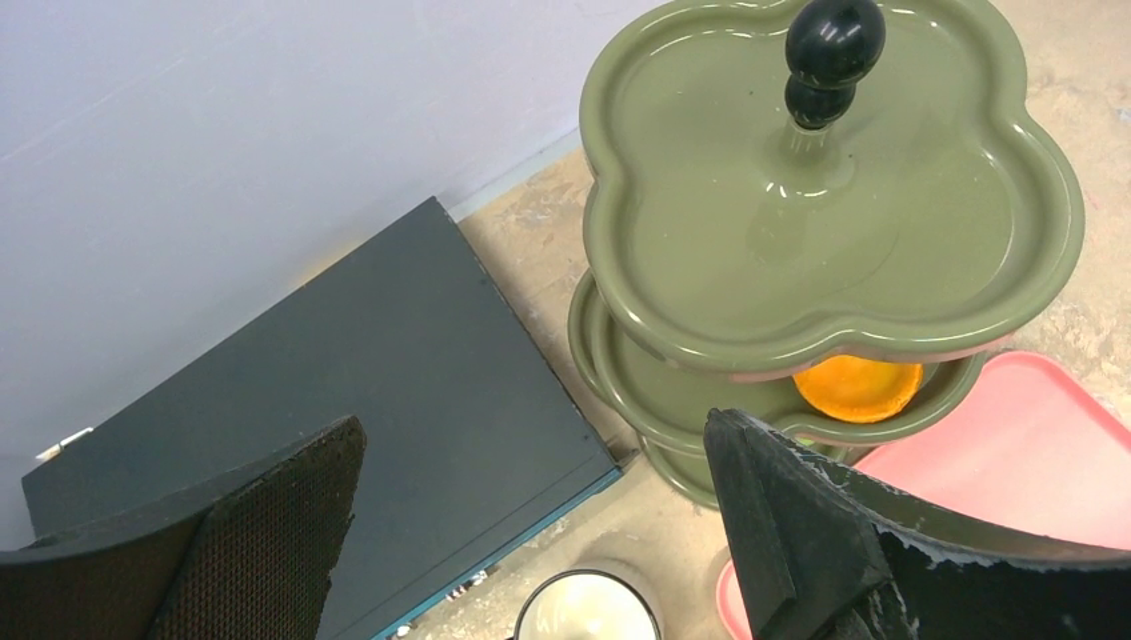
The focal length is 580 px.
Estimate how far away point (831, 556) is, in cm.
8.4
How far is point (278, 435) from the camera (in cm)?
46.6
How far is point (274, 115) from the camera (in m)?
0.407
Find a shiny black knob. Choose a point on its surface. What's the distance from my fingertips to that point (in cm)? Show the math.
Where the fingertips would meet: pixel (543, 423), depth ≈ 14.8 cm
Shiny black knob: pixel (838, 34), depth ≈ 17.3 cm
Ahead = object depth − fingertip depth = 17.3 − 14.8 = 2.5 cm
Right of the fingertips ≈ 8.8 cm
Down from the fingertips ≈ -11.4 cm
Straight-line distance = √(ahead² + right² + down²) = √(2.5² + 8.8² + (-11.4)²) = 14.6 cm
